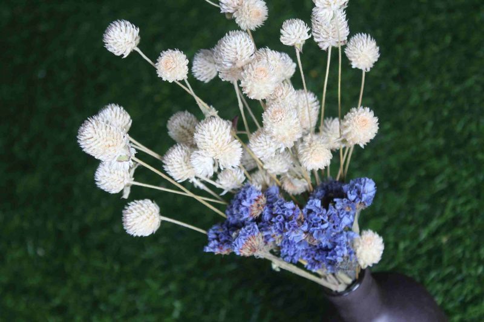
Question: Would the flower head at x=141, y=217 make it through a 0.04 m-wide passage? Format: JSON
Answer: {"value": true}

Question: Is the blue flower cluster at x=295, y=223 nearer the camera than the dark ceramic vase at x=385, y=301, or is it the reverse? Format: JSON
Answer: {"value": "blue flower cluster"}

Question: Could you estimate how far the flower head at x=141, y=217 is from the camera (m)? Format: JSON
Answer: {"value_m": 0.455}

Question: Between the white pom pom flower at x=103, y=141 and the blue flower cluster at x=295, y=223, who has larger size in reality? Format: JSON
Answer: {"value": "blue flower cluster"}

